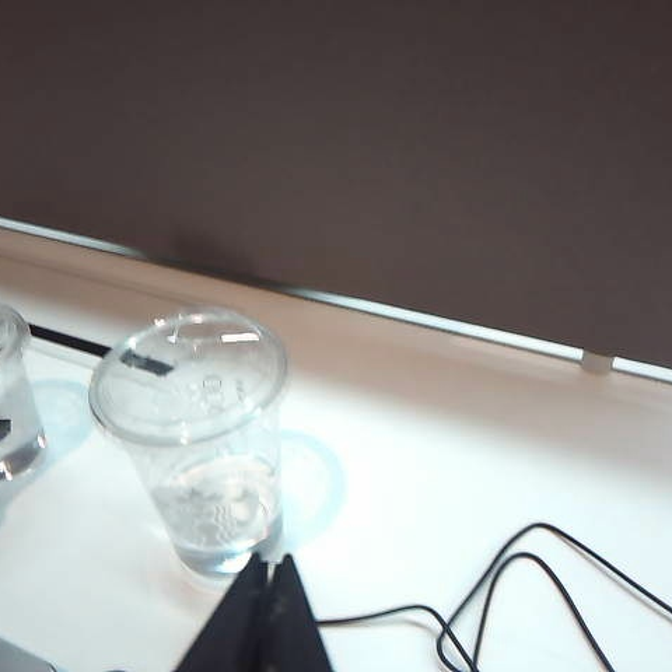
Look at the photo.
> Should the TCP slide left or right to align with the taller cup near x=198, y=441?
Pretty sure it's left.
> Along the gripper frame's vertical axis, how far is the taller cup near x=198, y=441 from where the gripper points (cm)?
Move 10.7 cm down.
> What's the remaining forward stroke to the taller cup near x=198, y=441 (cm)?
Approx. 15.3 cm.
